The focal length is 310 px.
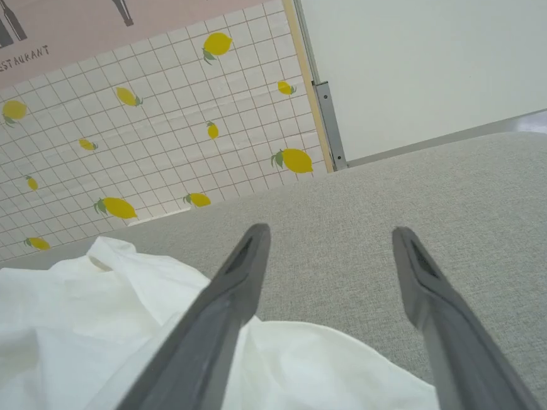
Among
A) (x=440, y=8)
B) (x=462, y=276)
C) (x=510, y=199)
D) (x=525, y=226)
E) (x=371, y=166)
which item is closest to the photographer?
(x=462, y=276)

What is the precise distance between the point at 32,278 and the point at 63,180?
84.0cm

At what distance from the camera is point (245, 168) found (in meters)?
0.950

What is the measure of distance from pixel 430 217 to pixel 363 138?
0.828 m

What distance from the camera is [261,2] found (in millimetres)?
737

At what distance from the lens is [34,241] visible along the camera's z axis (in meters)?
1.132

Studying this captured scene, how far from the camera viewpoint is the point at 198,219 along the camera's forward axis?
0.423 metres

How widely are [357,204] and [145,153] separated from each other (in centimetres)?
78.4

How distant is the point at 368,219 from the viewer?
297 mm

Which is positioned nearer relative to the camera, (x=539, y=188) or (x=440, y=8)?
(x=539, y=188)

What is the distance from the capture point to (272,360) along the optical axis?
0.190 meters

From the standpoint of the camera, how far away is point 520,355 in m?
0.150

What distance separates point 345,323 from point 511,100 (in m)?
1.144

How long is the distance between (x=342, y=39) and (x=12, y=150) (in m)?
1.007

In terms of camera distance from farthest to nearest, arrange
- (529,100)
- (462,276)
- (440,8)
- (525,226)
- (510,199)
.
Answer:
(529,100), (440,8), (510,199), (525,226), (462,276)

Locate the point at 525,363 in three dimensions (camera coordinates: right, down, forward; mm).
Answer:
(137, 87, 147)

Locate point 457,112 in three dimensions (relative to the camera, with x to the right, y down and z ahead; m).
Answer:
(0.628, -0.317, 0.972)

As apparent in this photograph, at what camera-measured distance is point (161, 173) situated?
3.204 ft

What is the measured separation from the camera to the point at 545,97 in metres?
0.920

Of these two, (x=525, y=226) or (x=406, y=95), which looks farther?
(x=406, y=95)

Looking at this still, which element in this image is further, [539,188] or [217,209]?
[217,209]

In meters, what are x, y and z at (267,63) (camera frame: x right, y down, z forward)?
(-0.012, -0.365, 0.801)

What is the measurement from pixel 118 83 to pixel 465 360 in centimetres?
97.2
